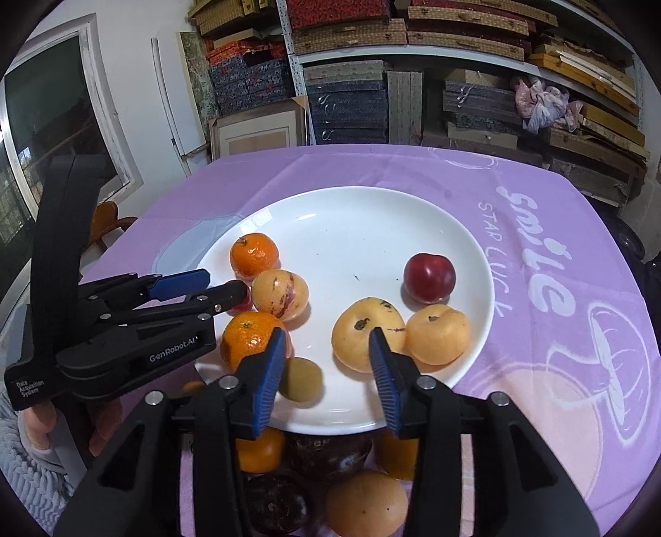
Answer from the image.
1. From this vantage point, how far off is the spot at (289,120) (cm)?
109.4 cm
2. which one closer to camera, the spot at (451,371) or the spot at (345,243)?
The spot at (451,371)
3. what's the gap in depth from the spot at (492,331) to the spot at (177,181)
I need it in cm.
107.3 cm
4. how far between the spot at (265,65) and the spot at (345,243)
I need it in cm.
138.6 cm
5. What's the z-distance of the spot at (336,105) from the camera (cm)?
106.0 cm
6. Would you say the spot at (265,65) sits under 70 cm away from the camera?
No
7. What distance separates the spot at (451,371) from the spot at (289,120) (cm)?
128.8 cm
